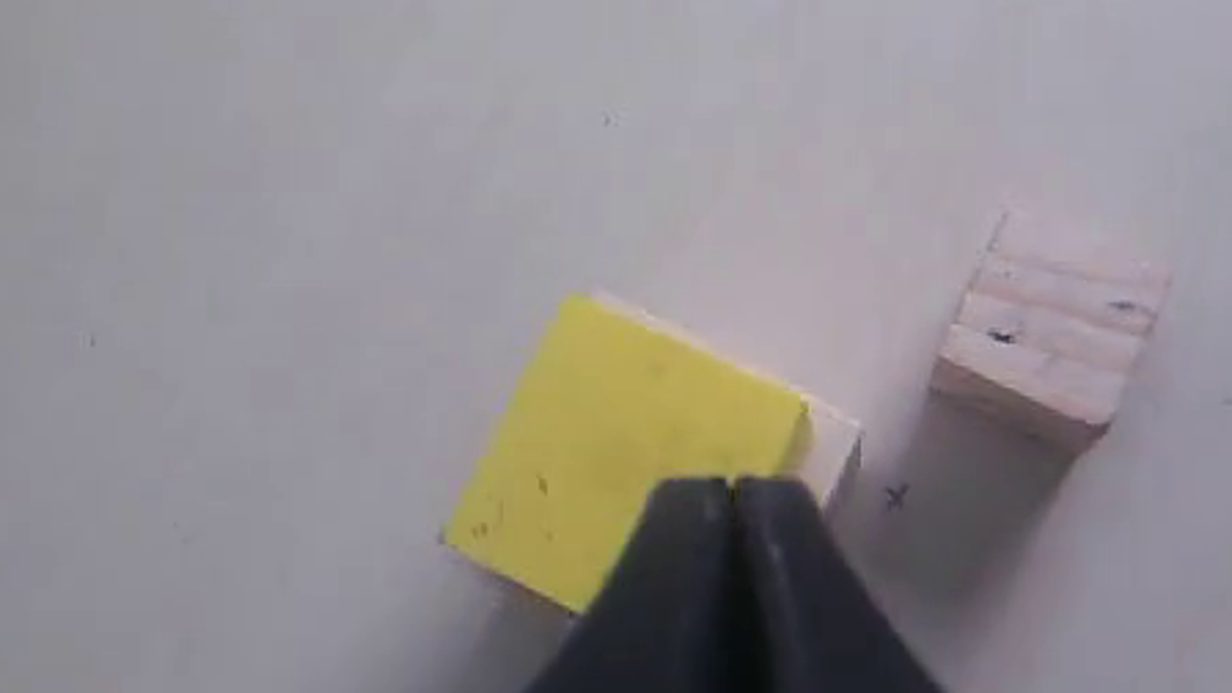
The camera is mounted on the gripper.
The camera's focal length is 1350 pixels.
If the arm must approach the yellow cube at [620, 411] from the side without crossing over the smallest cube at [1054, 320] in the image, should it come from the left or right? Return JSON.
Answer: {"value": "left"}
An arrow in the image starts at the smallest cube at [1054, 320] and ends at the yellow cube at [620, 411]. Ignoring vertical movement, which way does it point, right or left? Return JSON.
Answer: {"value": "left"}
